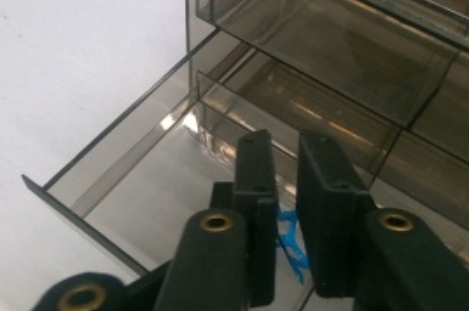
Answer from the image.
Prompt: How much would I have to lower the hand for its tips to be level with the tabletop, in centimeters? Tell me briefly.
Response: I'd estimate 6.0 cm.

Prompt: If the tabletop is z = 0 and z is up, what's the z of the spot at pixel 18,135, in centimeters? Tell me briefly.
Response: Its height is 0.0 cm.

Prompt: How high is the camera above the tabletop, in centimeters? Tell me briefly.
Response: The camera is at 15.4 cm.

